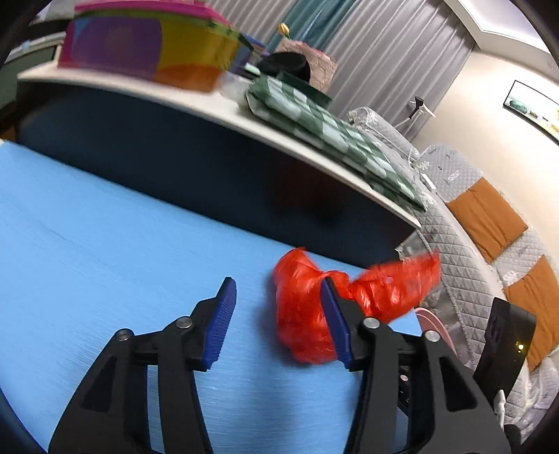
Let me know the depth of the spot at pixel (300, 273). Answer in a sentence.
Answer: Along the camera's viewing axis, the spot at pixel (300, 273) is 0.151m out.
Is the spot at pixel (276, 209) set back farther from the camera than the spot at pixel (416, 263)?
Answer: yes
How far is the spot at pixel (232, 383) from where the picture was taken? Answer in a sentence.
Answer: The estimated depth of the spot at pixel (232, 383) from the camera is 0.116m.
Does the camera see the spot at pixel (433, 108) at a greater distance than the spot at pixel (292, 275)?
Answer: yes
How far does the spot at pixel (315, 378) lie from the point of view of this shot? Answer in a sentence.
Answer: The depth of the spot at pixel (315, 378) is 0.145m.
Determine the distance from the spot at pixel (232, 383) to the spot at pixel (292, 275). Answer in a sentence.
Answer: The distance from the spot at pixel (232, 383) to the spot at pixel (292, 275) is 0.091m.
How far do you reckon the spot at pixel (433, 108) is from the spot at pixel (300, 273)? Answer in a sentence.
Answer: distance from the spot at pixel (433, 108) to the spot at pixel (300, 273) is roughly 2.655m
